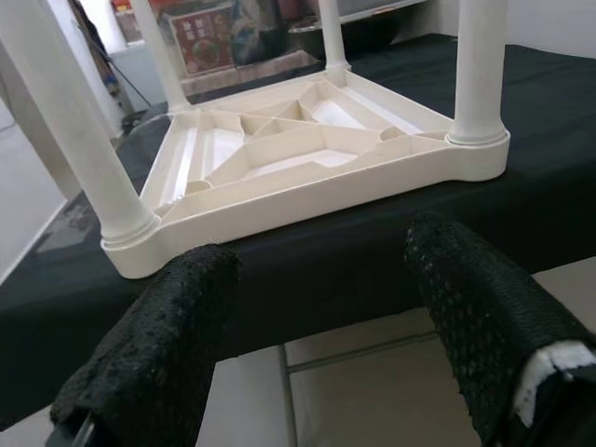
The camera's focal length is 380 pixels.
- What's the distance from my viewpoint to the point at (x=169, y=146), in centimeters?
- roughly 57.4 centimeters
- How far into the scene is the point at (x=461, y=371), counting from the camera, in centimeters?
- roughly 7.8 centimeters
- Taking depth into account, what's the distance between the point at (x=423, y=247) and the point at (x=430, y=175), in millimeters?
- roughly 247 millimeters
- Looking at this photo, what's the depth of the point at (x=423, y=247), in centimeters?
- roughly 9.4 centimeters
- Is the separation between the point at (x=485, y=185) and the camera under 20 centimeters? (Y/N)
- N
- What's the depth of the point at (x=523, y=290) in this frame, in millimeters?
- roughly 66 millimeters
